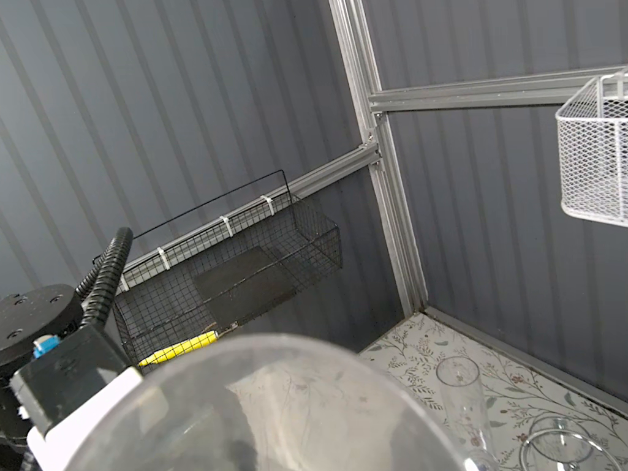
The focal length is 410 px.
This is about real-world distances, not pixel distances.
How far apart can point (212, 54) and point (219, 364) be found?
70.3 cm

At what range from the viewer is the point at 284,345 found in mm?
82

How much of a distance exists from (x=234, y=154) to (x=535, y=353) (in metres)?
0.653

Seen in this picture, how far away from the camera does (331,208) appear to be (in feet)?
2.872

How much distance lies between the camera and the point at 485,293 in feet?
2.821

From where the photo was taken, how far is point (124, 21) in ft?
1.972

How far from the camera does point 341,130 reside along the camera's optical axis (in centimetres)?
85.2

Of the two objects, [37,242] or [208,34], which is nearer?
[37,242]

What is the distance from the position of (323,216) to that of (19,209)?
21.04 inches

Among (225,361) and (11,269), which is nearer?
(225,361)

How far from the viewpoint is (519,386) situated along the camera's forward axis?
756mm

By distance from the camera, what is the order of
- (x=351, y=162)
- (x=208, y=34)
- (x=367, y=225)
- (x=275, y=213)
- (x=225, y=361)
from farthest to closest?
(x=367, y=225)
(x=351, y=162)
(x=275, y=213)
(x=208, y=34)
(x=225, y=361)

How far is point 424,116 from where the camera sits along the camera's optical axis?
2.545ft

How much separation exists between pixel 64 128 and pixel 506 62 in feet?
2.172

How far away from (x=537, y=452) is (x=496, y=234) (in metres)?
0.316

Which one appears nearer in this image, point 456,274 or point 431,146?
point 431,146

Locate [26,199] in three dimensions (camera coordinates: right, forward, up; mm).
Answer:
(-439, 582, 51)

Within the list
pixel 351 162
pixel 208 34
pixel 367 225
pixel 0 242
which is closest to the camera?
pixel 0 242

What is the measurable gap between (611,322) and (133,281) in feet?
2.420

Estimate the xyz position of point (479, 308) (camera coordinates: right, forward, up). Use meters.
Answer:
(0.332, 0.898, -0.138)

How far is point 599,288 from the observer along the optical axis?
657mm

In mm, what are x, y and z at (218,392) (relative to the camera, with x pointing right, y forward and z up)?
(-20, 83, -29)

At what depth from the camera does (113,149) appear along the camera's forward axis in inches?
24.82
